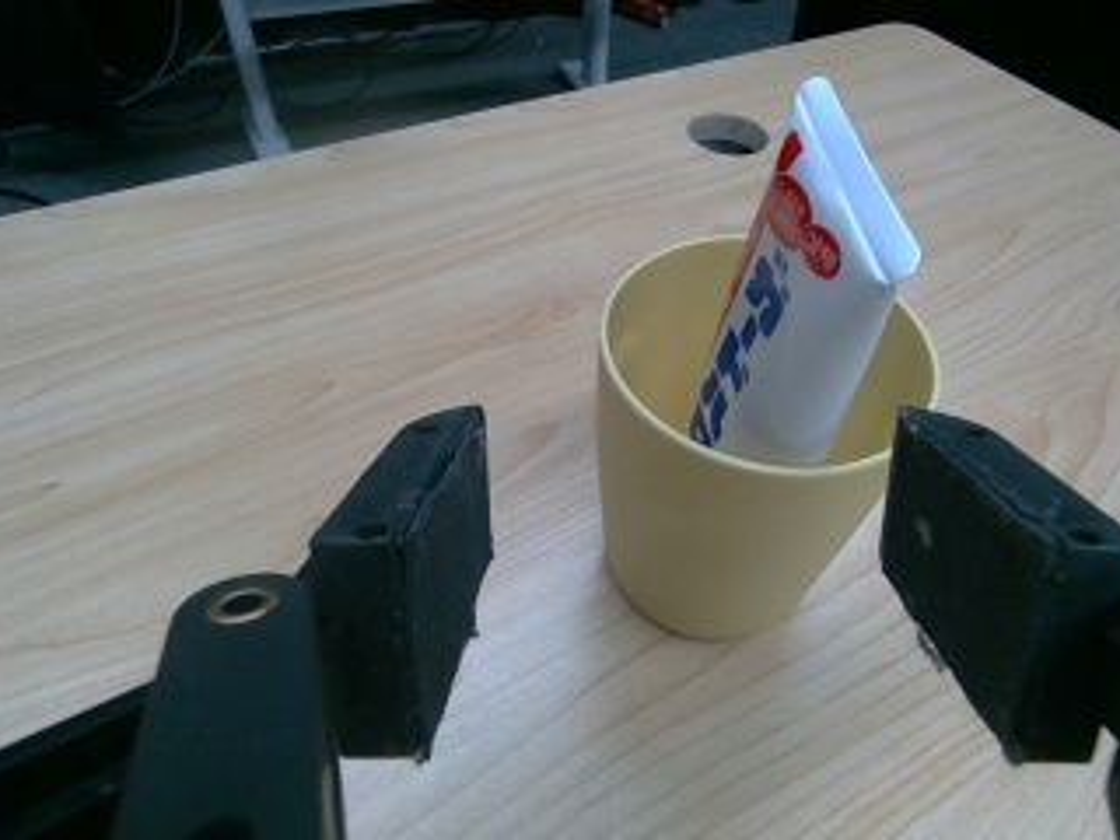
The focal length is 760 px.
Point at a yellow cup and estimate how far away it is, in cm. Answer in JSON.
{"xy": [726, 526], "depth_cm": 18.4}
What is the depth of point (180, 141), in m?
1.54
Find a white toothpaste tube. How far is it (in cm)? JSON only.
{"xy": [831, 250], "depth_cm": 13.4}
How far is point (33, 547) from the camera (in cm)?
24.7
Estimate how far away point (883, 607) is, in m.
0.26
